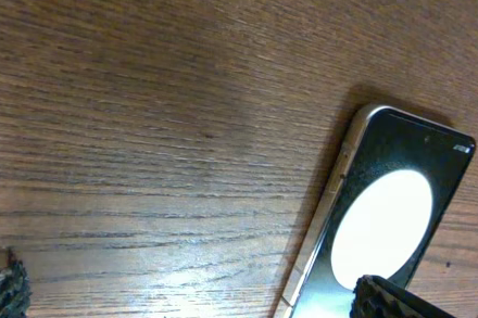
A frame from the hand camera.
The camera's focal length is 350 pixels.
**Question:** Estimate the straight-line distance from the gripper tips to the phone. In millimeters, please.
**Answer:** 96 millimetres

